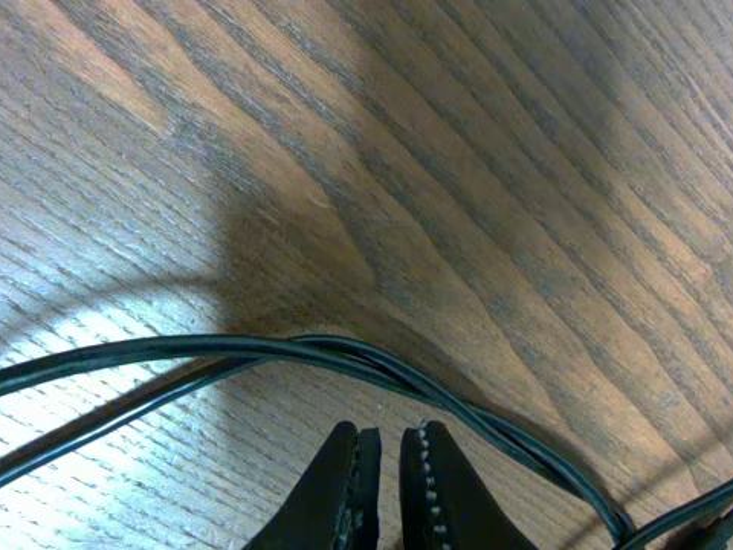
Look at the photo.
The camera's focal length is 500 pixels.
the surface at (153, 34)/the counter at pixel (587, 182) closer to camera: The surface at (153, 34)
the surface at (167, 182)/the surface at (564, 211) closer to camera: The surface at (167, 182)
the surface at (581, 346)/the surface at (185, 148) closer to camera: The surface at (185, 148)
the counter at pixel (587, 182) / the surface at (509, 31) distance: 5cm
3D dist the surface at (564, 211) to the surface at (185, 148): 10cm
